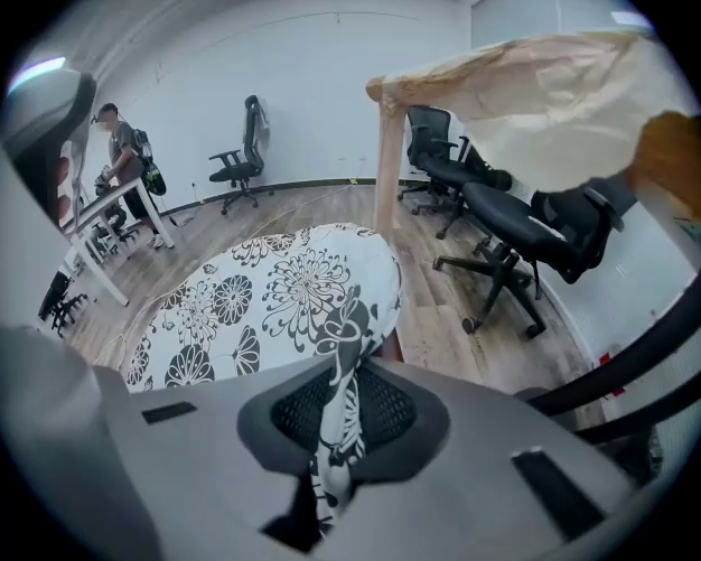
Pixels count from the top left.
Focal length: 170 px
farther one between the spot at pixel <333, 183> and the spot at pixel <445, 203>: the spot at pixel <333, 183>
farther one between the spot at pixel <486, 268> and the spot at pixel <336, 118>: the spot at pixel <336, 118>
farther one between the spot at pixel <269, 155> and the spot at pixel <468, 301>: the spot at pixel <269, 155>
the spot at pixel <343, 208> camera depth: 4.6 ft
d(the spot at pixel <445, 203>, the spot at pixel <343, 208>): 3.2 ft
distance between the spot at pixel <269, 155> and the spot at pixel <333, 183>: 2.8 ft
